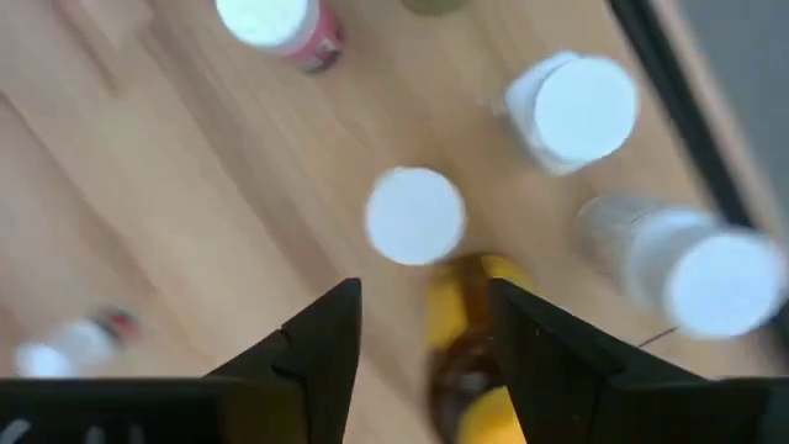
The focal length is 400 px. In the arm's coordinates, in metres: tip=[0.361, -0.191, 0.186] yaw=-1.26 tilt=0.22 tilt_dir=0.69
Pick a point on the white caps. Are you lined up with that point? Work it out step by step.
White caps: at (414, 216)
Where the gripper would land: (429, 240)
Error right in the image: about -0.006 m
Error up in the image: about 0.010 m
Image right, in the arm's axes = (cos(yaw), sin(yaw)) = (cos(-1.26), sin(-1.26)) = (0.306, -0.952)
Image up, in the arm's axes = (-sin(yaw), cos(yaw)) = (0.952, 0.306)
Move = error right * image right + error up * image up = -0.006 * (0.306, -0.952) + 0.010 * (0.952, 0.306) = (0.008, 0.009) m
Target = tip + move = (0.361, -0.191) + (0.008, 0.009) = (0.369, -0.182) m
Length of the move = sqrt(0.008^2 + 0.009^2) = 0.012 m
Lined up (within 0.02 m)? 0.012 < 0.02, so yes
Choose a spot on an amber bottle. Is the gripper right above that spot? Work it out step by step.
Amber bottle: at (469, 352)
Where the gripper would land: (429, 240)
Error right in the image: about 0.016 m
Error up in the image: about -0.037 m
Image right, in the arm's axes = (cos(yaw), sin(yaw)) = (cos(-1.26), sin(-1.26)) = (0.306, -0.952)
Image up, in the arm's axes = (-sin(yaw), cos(yaw)) = (0.952, 0.306)
Move = error right * image right + error up * image up = 0.016 * (0.306, -0.952) + (-0.037) * (0.952, 0.306) = (-0.030, -0.027) m
Target = tip + move = (0.361, -0.191) + (-0.030, -0.027) = (0.331, -0.218) m
Length of the move = sqrt((-0.030)^2 + (-0.027)^2) = 0.040 m
Lined up (within 0.02 m)? 0.040 >= 0.02, so no
